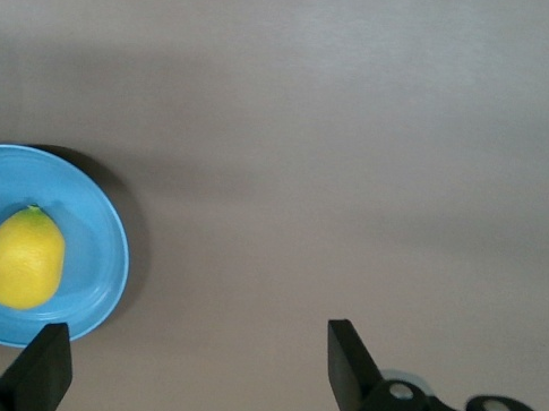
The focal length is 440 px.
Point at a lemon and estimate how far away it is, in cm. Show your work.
Position in the image: (23, 257)
Endpoints: (16, 309), (34, 205)
Size in pixels = sqrt((34 - 16)^2 + (309 - 205)^2) = 106 px
Physical size ≈ 8.7 cm
Distance = focal length * physical size / size in pixels = 440 * 8.7 / 106 = 36.1 cm
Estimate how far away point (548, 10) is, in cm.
35.4
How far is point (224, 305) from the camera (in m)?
0.427
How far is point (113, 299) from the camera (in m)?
0.399
